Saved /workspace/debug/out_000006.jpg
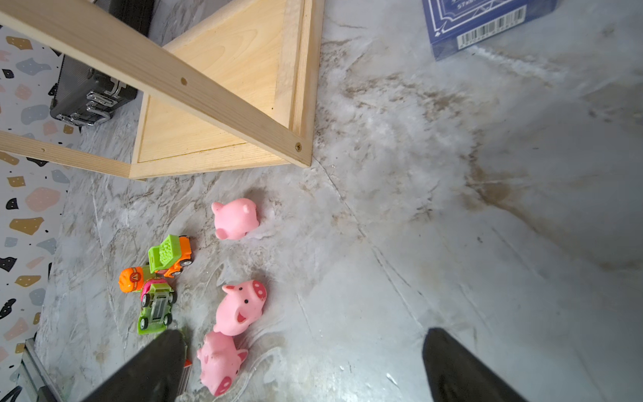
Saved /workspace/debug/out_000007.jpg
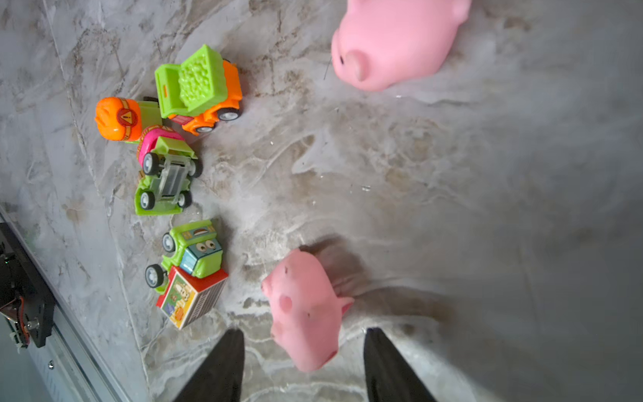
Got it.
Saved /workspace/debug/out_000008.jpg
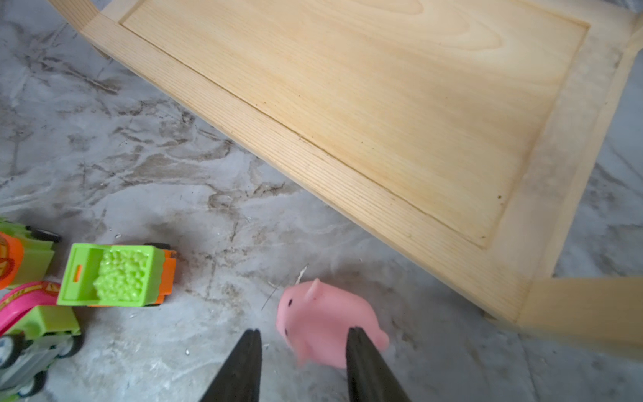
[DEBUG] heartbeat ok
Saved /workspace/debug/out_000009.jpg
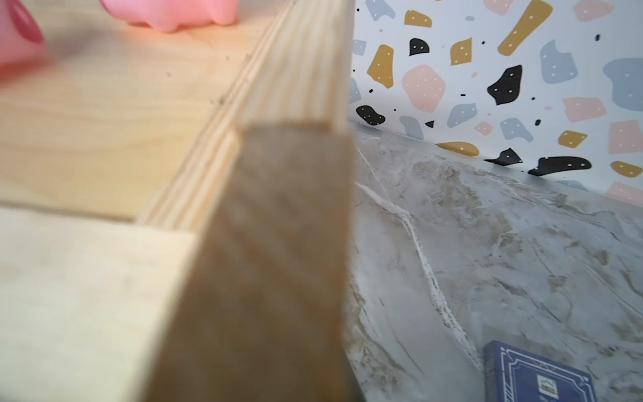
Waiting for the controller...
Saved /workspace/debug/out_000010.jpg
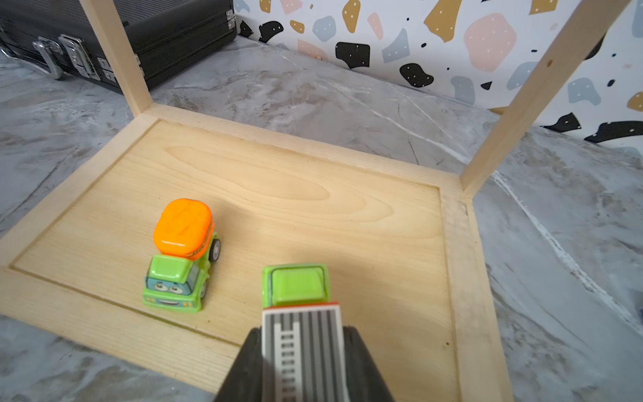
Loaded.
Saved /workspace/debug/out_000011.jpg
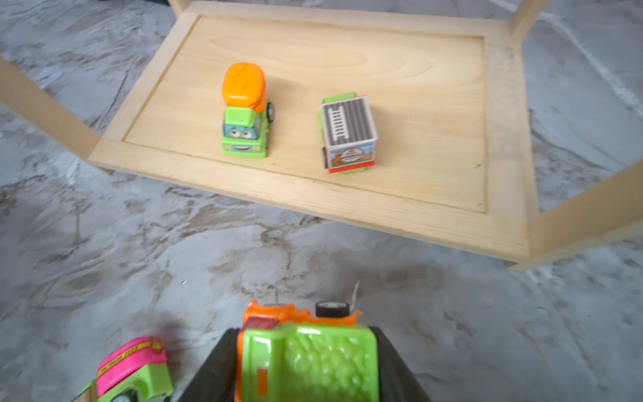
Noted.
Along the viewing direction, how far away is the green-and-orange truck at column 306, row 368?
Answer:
7.2 cm.
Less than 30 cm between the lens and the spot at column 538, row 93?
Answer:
Yes.
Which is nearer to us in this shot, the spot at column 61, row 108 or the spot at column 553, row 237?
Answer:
The spot at column 553, row 237.
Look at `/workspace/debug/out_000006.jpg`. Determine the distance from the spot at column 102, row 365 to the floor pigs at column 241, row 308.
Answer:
32.6 cm.
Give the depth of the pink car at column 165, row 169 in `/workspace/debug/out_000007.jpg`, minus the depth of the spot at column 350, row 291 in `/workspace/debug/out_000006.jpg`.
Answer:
-3.1 cm.
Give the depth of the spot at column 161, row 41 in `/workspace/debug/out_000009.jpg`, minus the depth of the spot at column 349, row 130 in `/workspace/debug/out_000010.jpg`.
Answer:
-19.6 cm.
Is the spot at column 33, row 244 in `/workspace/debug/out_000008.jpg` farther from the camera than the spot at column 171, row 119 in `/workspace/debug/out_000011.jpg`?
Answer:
No.
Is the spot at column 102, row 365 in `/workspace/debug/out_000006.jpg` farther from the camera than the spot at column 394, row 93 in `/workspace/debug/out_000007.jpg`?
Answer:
Yes.
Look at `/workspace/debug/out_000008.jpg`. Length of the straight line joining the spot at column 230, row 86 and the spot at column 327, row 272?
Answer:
11.4 cm.
